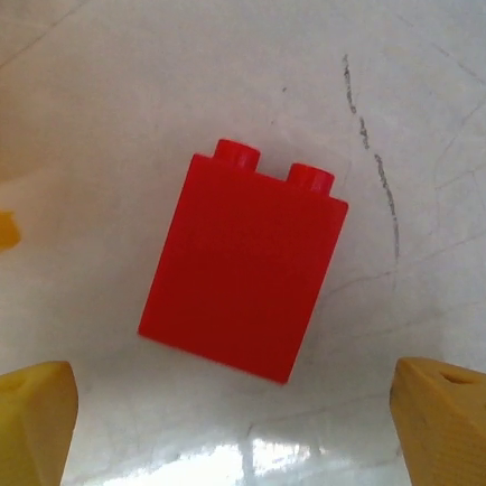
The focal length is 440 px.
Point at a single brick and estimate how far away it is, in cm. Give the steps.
Pixel: (244, 268)
Edge pixels: (211, 360), (272, 177)
Apparent span = sqrt((272 - 211)**2 + (360 - 177)**2) = 193 px
Real span ~ 3.8 cm
Depth = focal length * real span / apparent span = 440 * 3.8 / 193 = 8.7 cm
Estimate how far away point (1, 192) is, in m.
0.103
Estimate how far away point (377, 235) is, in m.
0.099
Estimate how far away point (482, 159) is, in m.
0.096
